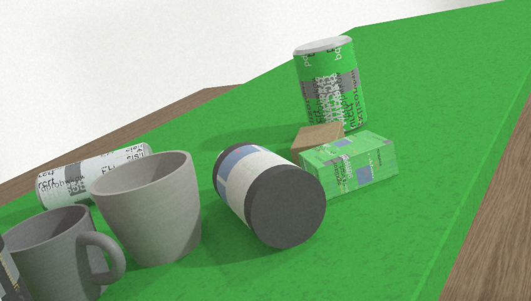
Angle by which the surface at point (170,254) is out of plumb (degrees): 16
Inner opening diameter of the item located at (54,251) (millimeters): 66
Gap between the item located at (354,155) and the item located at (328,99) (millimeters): 97
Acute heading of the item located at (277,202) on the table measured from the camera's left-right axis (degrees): 67
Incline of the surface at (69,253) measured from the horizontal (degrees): 86
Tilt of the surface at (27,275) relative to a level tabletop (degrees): 86
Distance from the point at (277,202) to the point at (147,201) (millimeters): 99
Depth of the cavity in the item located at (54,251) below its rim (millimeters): 59
